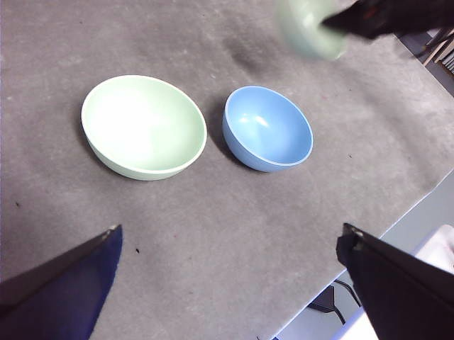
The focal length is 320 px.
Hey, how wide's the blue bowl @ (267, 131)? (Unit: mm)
129mm
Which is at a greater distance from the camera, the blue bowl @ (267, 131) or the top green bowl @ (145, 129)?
the blue bowl
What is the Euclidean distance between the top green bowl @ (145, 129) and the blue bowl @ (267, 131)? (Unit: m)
0.184m
